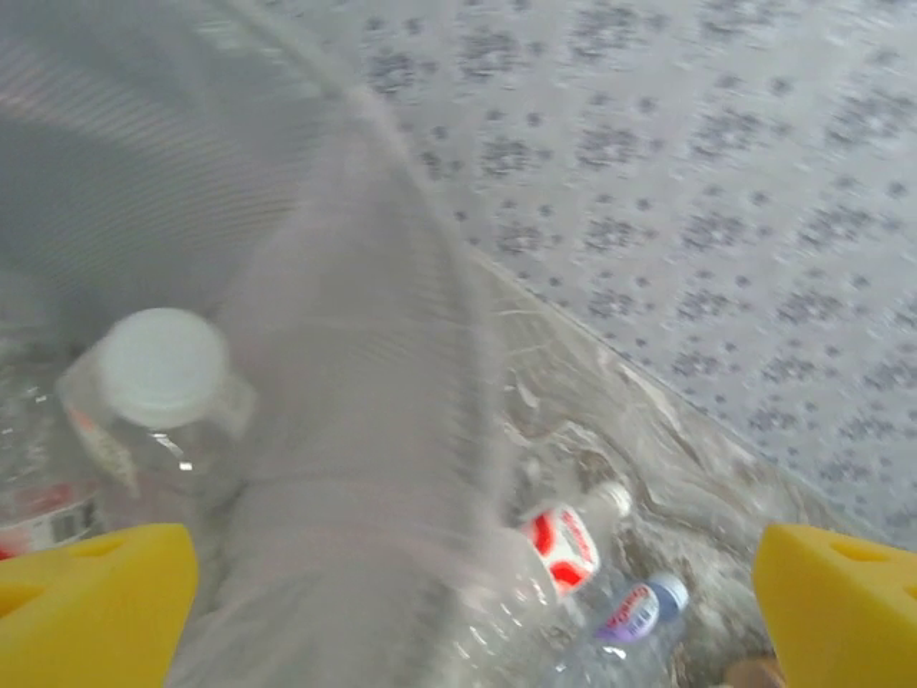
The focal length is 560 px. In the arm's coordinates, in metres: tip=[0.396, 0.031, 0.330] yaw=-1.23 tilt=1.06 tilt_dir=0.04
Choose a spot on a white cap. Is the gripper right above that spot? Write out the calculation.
White cap: at (164, 357)
Going straight down, the gripper lands at: (381, 589)
Offset right in the picture ≈ -0.063 m
Offset up in the picture ≈ 0.082 m
Picture right, in the arm's axes = (cos(yaw), sin(yaw)) = (cos(-1.23), sin(-1.23)) = (0.334, -0.942)
Picture up, in the arm's axes = (-sin(yaw), cos(yaw)) = (0.942, 0.334)
Move = offset right × picture right + offset up × picture up = -0.063 × (0.334, -0.942) + 0.082 × (0.942, 0.334) = (0.056, 0.087) m
New position = tip + move = (0.396, 0.031) + (0.056, 0.087) = (0.452, 0.118) m
Length of the move = √(0.056² + 0.087²) = 0.103 m
Lined up (within 0.02 m)? 0.103 ≥ 0.02, so no
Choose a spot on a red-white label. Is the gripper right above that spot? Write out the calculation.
Red-white label: at (565, 545)
Going straight down, the gripper lands at: (381, 589)
Offset right in the picture ≈ 0.204 m
Offset up in the picture ≈ 0.066 m
Picture right, in the arm's axes = (cos(yaw), sin(yaw)) = (cos(-1.23), sin(-1.23)) = (0.334, -0.942)
Picture up, in the arm's axes = (-sin(yaw), cos(yaw)) = (0.942, 0.334)
Move = offset right × picture right + offset up × picture up = 0.204 × (0.334, -0.942) + 0.066 × (0.942, 0.334) = (0.130, -0.170) m
New position = tip + move = (0.396, 0.031) + (0.130, -0.170) = (0.526, -0.139) m
Length of the move = √(0.130² + (-0.170)²) = 0.214 m
Lined up (within 0.02 m)? 0.214 ≥ 0.02, so no
